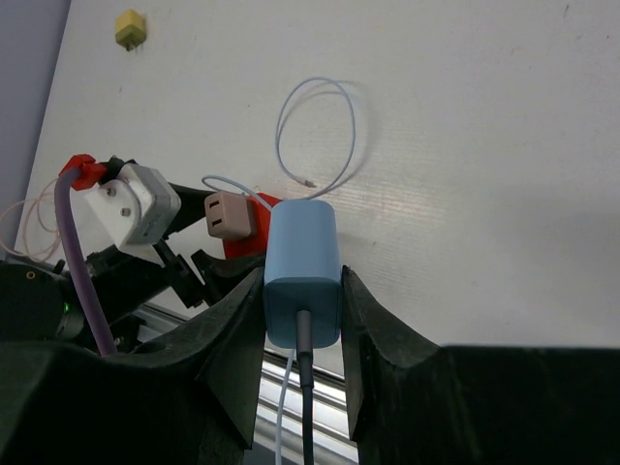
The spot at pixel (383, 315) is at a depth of 3.8 inches.
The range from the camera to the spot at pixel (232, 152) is 19.2 inches.
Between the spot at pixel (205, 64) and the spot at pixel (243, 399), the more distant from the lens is the spot at pixel (205, 64).
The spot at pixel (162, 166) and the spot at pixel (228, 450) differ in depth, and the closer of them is the spot at pixel (228, 450).
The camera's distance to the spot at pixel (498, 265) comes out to 13.0 inches.
